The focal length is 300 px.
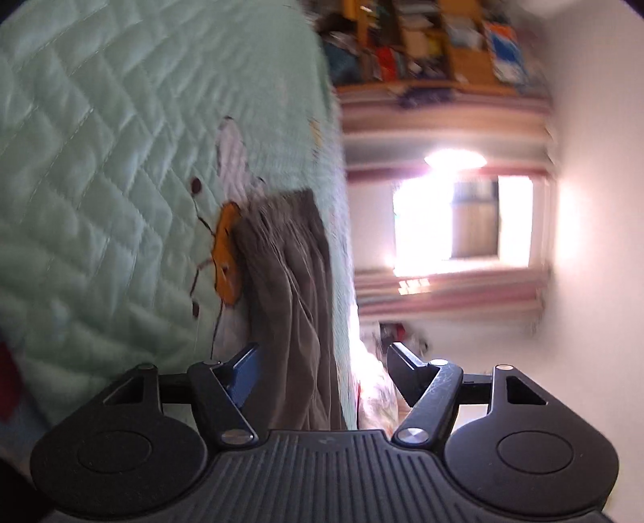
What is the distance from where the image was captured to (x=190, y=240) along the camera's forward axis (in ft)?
0.39

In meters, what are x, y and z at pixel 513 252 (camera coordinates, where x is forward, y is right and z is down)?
(2.871, 2.089, -0.283)

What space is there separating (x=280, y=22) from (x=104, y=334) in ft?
1.24

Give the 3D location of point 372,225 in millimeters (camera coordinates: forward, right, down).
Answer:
(2619, 411, -468)

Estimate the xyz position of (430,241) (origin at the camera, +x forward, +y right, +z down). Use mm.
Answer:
(3227, 1183, -404)

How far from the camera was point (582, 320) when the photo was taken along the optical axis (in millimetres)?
1889

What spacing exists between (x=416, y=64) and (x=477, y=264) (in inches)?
80.07

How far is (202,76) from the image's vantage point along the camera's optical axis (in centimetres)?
11.3

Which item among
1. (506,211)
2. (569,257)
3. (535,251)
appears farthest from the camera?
(506,211)

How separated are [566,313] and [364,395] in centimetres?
217.4

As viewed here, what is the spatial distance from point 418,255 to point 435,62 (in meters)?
1.97

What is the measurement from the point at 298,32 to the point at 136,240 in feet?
1.59

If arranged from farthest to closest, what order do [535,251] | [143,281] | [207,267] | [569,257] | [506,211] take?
[506,211]
[535,251]
[569,257]
[207,267]
[143,281]

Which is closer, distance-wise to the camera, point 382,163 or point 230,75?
point 230,75

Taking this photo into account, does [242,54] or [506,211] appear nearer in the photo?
[242,54]

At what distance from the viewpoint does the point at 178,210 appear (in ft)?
0.35

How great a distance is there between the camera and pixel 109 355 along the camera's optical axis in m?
0.07

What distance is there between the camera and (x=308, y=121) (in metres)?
0.44

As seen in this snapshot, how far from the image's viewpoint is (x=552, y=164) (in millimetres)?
2082

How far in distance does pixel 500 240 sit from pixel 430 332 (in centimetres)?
146.3

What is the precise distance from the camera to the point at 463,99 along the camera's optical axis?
196.6 cm

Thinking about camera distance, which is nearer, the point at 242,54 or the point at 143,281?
the point at 143,281

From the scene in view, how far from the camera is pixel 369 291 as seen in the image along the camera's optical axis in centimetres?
274.7
